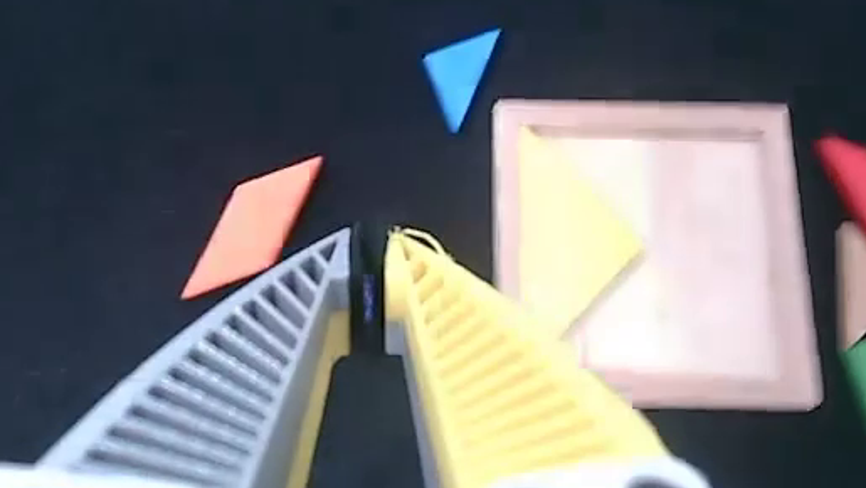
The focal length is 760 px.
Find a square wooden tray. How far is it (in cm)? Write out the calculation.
Position in the image: (644, 118)
Edges: (657, 103), (657, 406)
Apparent size = 406 − 103 = 303 px
True size ≈ 12.0 cm
Depth = focal length × true size ÷ apparent size = 760 × 12.0 ÷ 303 = 30.1 cm
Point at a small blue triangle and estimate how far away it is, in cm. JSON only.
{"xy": [461, 73], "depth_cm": 32.4}
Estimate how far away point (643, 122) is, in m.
0.318
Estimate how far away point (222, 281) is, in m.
0.310
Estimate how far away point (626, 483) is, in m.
0.074
